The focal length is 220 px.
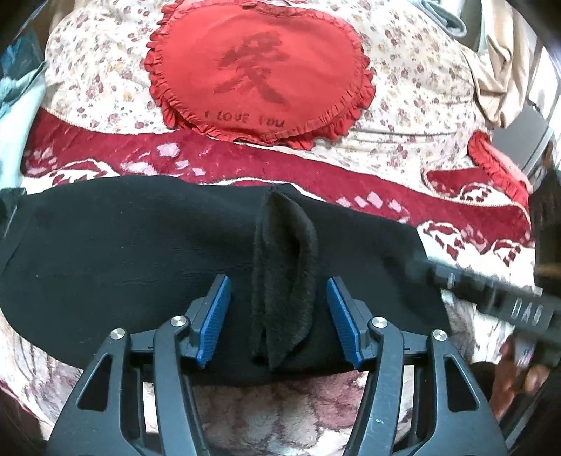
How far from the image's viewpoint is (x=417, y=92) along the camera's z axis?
440 mm

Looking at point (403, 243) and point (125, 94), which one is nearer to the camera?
point (403, 243)

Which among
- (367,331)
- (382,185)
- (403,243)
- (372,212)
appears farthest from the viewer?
(382,185)

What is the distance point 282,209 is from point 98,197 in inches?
5.39

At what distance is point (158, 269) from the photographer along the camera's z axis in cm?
11.3

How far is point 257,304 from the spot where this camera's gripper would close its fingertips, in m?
0.02

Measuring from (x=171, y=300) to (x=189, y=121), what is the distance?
32.8 cm

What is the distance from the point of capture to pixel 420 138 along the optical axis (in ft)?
1.50

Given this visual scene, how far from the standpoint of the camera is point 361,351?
2.55 inches

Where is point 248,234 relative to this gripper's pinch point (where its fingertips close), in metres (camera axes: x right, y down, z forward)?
(-0.019, -0.032, 0.007)

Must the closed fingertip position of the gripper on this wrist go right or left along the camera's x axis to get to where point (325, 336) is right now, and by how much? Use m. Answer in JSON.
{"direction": "right", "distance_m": 0.026}

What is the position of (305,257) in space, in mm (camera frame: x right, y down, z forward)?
(15, 15, 118)

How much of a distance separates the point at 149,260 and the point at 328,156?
0.37 m

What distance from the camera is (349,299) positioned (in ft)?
0.31

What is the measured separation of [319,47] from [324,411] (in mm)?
451

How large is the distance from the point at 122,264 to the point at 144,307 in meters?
0.03

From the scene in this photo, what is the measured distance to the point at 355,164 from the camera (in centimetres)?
40.6

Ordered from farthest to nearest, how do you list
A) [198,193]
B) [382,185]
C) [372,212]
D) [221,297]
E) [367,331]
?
[382,185] > [372,212] > [198,193] > [221,297] > [367,331]

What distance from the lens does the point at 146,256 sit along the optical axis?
114mm

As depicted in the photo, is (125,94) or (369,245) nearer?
(369,245)

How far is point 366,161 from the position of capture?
0.46 metres

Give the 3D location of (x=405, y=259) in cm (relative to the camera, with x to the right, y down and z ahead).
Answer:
(10.6, 2.5, 15.6)

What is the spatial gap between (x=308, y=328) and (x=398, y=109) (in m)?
0.56

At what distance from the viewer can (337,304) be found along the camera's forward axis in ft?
0.32

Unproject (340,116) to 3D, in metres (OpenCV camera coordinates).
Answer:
(0.120, -0.217, 0.362)

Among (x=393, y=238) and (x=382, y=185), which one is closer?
(x=393, y=238)

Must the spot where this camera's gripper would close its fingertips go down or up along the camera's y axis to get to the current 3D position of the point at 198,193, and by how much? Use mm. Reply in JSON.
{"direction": "up", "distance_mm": 60}
